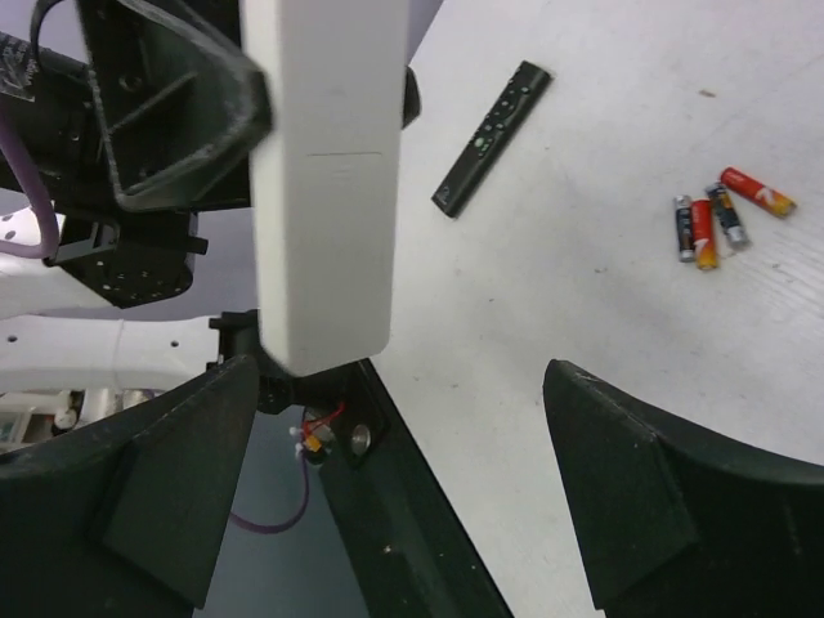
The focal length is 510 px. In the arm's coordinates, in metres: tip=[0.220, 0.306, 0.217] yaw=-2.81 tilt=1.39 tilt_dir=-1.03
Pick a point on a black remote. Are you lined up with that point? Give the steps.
Black remote: at (531, 80)
Where the gripper would land if it went straight down: (702, 446)
Gap right in the image ≈ -0.061 m
Gap up in the image ≈ 0.315 m
Image right, in the arm's axes = (cos(yaw), sin(yaw)) = (cos(-2.81), sin(-2.81)) = (-0.946, -0.326)
Image up, in the arm's axes = (-sin(yaw), cos(yaw)) = (0.326, -0.946)
Move = gap right * image right + gap up * image up = -0.061 * (-0.946, -0.326) + 0.315 * (0.326, -0.946) = (0.160, -0.278) m
Goal = tip + move = (0.220, 0.306) + (0.160, -0.278) = (0.380, 0.028) m
Length of the move = sqrt(0.160^2 + (-0.278)^2) = 0.321 m
Lined up (within 0.02 m)? 0.321 >= 0.02, so no
